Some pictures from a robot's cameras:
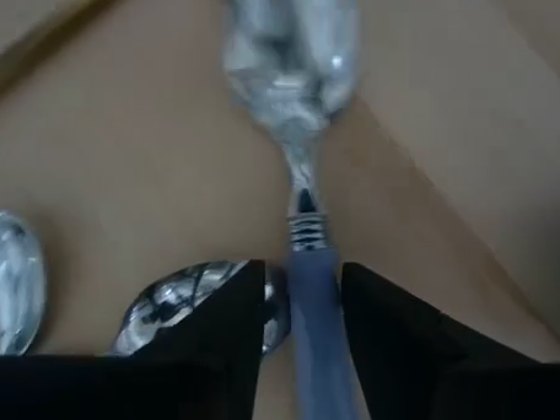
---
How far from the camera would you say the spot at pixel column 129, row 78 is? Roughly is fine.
About 11 cm from the camera.
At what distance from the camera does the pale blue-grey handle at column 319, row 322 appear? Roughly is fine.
Looks like 10 cm.
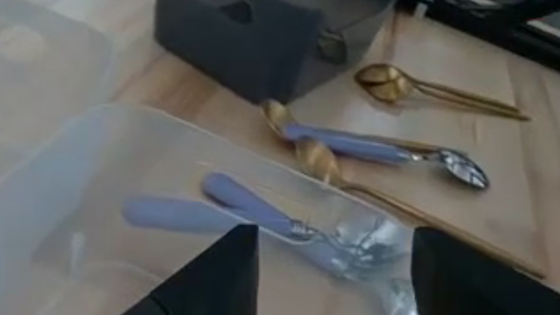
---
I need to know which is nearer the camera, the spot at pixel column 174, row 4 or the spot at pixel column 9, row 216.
That would be the spot at pixel column 9, row 216.
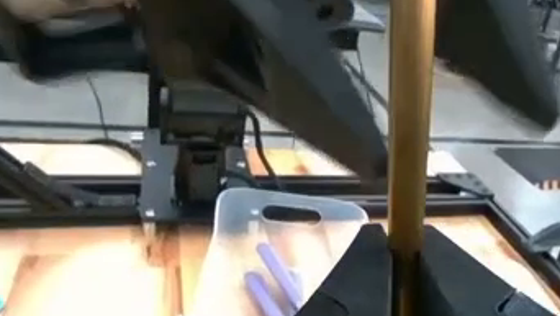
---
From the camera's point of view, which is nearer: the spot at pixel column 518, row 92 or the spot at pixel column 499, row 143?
Closer: the spot at pixel column 518, row 92
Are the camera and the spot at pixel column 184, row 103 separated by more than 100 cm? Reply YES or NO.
NO
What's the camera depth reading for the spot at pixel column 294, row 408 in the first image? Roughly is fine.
It's about 11 cm away.
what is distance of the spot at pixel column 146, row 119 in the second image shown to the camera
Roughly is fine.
Close to 34 cm.
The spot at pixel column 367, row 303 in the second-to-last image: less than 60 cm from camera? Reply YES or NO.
YES
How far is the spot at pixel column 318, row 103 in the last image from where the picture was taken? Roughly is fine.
11 cm.
